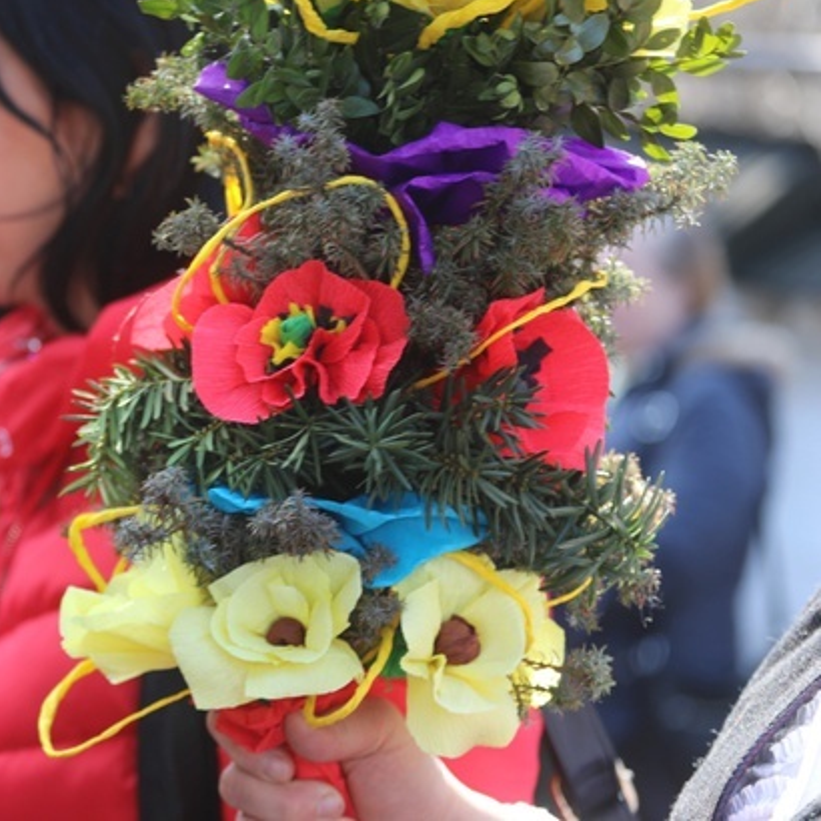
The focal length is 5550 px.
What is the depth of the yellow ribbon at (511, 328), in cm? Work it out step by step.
Edges: (413, 387), (607, 275)
Real span: about 8.9 cm
Span in the image = sqrt((607 - 413)^2 + (387 - 275)^2) = 224 px
Distance = focal length * real span / span in the image = 5550 * 8.9 / 224 = 220.5 cm
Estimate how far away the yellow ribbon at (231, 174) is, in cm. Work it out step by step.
Edges: (213, 130), (236, 217)
Real span: about 3.7 cm
Span in the image = sqrt((236 - 213)^2 + (217 - 130)^2) = 90 px
Distance = focal length * real span / span in the image = 5550 * 3.7 / 90 = 228.2 cm
